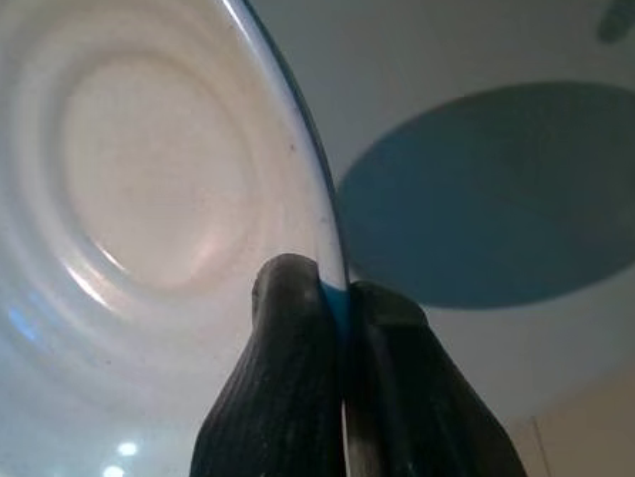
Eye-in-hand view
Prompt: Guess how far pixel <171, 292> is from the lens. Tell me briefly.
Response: 16.6 centimeters or so.

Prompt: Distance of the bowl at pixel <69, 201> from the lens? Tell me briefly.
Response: Its depth is about 17.0 centimeters.

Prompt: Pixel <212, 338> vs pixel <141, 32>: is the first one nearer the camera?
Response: No

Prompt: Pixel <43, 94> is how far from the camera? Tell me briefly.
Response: I'd estimate 15.4 centimeters.

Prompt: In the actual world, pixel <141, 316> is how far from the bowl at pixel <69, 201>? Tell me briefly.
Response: Best guess: 4.1 centimeters.

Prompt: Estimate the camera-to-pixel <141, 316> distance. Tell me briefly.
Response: About 17.1 centimeters from the camera.

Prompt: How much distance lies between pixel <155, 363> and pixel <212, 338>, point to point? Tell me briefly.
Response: About 2.4 centimeters.

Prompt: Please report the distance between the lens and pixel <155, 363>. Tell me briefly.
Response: Estimated at 16.8 centimeters.

